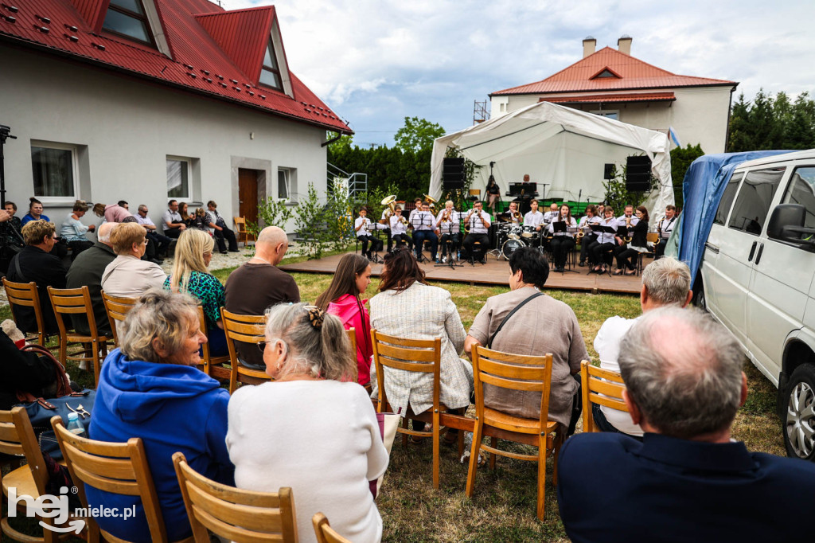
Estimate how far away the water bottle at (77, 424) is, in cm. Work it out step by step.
Edges: (76, 412), (76, 435)
Physical span: about 10.1 cm
Apparent span = 435 - 412 = 23 px
Focal length: about 520 px
Distance from the camera = focal length * physical span / apparent span = 520 * 10.1 / 23 = 228.3 cm
